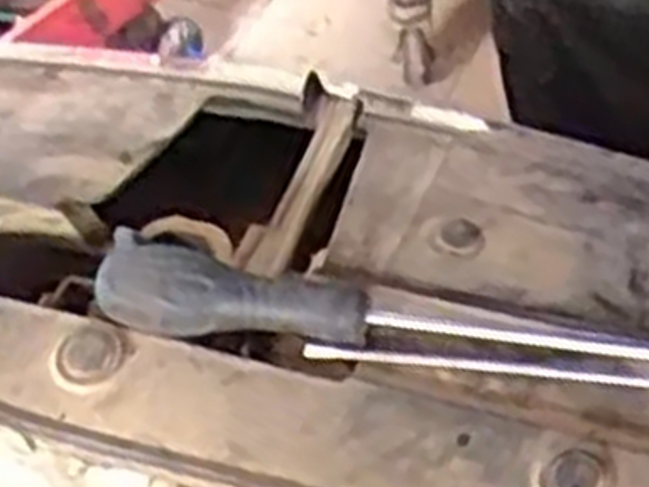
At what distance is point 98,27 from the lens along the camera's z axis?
1.647m

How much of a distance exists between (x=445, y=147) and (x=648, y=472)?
179mm

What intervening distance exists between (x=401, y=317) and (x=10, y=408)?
0.151 metres

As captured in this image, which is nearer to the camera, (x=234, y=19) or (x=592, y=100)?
(x=592, y=100)

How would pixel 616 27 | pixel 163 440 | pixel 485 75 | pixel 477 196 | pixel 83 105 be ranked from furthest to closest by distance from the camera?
pixel 485 75
pixel 616 27
pixel 83 105
pixel 477 196
pixel 163 440

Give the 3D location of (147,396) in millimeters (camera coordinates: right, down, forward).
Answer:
(-66, 57, 509)

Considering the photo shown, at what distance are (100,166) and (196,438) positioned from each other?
147mm

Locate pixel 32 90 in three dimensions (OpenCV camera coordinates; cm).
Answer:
(-13.5, -7.0, 63.6)

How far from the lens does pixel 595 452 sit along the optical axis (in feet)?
1.530

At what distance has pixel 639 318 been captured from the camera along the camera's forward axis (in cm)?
50.1

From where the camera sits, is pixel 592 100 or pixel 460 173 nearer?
pixel 460 173

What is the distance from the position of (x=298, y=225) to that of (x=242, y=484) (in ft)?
0.413

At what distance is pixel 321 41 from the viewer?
5.997 ft

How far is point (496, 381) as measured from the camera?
0.494 meters

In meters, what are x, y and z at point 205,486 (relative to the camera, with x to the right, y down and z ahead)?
(-0.043, 0.087, 0.486)

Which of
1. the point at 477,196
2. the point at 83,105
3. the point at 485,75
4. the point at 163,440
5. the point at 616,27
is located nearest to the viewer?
the point at 163,440

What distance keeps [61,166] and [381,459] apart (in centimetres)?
20.0

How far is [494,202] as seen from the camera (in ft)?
1.810

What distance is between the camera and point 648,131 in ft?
2.342

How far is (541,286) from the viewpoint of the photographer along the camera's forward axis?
519 millimetres

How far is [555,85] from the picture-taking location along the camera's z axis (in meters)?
0.753

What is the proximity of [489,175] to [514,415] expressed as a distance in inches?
4.79

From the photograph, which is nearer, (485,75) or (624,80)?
(624,80)
